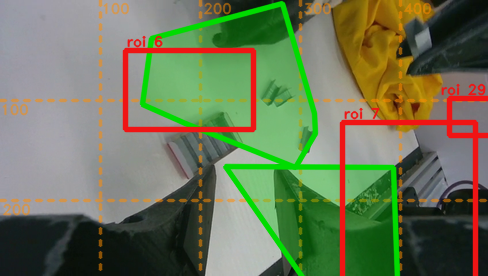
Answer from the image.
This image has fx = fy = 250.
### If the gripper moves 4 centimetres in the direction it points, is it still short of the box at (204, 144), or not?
yes

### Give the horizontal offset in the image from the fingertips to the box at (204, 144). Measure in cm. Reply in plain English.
It comes to 4.1 centimetres to the left.

